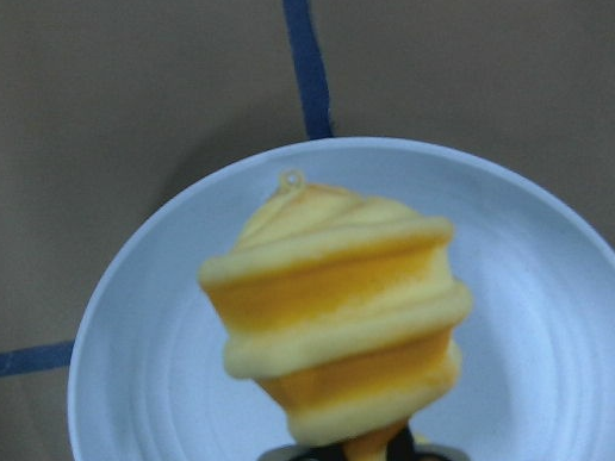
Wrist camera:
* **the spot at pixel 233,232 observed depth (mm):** 184
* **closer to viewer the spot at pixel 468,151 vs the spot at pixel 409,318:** spot at pixel 409,318
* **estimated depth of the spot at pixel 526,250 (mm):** 182
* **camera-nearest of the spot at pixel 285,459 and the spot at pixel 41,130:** spot at pixel 285,459
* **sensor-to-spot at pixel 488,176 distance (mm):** 176
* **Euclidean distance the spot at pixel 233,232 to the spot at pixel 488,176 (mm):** 85
